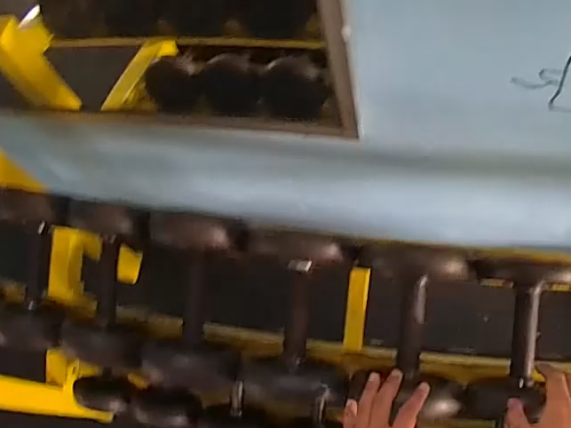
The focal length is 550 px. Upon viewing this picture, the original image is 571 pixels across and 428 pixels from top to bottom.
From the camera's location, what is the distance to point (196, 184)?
1260 mm

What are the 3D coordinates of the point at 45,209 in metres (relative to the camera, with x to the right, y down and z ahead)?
(-0.368, -0.005, 0.771)

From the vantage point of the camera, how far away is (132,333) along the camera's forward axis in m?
0.738

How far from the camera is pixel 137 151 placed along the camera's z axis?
4.038 feet

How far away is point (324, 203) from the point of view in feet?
3.921

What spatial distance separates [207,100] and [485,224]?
732mm

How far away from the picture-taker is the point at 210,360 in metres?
0.709

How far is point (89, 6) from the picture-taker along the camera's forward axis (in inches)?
37.19

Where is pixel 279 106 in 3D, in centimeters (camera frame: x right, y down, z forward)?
(-2.1, -24.9, 127.6)

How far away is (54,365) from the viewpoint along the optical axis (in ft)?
4.121

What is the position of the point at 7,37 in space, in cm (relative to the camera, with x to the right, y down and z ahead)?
(-57.1, -32.3, 93.8)

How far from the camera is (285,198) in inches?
48.03

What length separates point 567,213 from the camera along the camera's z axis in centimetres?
94.6
